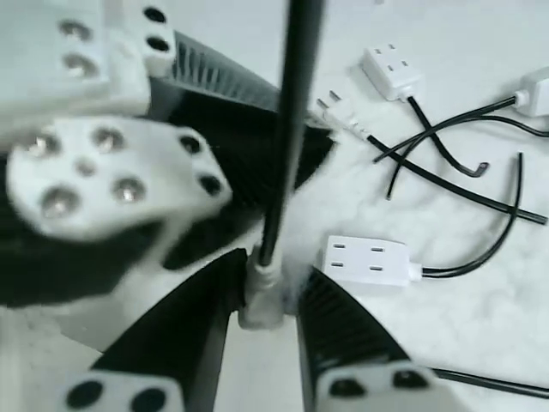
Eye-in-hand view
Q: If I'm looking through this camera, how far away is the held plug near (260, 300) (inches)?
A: 5.0 inches.
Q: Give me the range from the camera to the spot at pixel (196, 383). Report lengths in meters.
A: 0.079 meters.
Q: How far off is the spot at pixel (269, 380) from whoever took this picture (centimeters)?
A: 21.0 centimeters.
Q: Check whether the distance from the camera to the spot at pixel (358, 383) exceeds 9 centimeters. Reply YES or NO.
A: NO.
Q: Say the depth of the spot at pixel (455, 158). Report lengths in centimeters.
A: 27.1 centimeters.
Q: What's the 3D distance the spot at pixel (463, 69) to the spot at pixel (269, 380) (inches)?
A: 10.9 inches.
